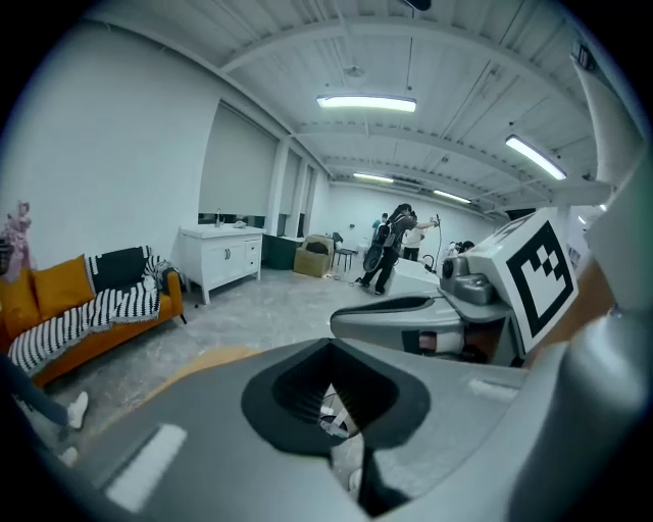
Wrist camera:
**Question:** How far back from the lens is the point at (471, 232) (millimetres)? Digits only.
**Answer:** 4194

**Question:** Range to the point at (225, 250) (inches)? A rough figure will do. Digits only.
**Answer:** 63

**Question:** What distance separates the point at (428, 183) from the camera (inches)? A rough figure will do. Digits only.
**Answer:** 154

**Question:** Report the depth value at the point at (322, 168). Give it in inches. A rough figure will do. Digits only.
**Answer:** 174

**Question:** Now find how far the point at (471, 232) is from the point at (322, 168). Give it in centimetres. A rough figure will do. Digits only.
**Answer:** 549

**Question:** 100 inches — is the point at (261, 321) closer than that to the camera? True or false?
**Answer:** True

